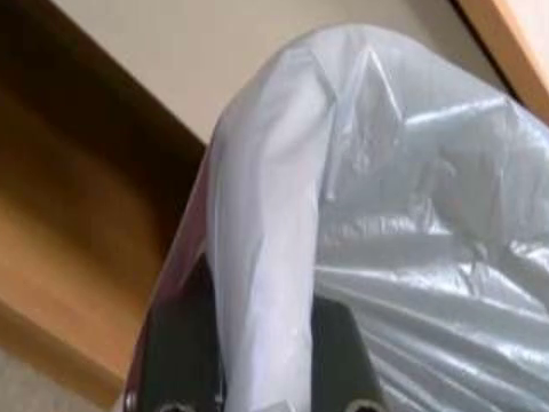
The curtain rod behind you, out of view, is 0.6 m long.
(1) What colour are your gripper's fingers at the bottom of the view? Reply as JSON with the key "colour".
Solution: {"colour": "black"}
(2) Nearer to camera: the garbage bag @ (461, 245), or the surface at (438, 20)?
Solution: garbage bag @ (461, 245)
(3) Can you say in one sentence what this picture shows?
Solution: A close-up of a translucent, whitish plastic bag lining a rounded rim, with your dark gripper fingers on either side of the rim and light brown wooden surfaces around it.
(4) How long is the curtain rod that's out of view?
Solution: 0.6 m
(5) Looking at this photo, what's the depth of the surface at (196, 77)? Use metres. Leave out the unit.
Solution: 0.34
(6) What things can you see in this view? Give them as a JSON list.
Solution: ["translucent plastic bag", "gripper fingers", "wooden furniture", "pale floor or wall surface"]
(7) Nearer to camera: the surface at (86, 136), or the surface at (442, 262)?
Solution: surface at (442, 262)
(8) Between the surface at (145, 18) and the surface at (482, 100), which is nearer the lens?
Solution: surface at (482, 100)
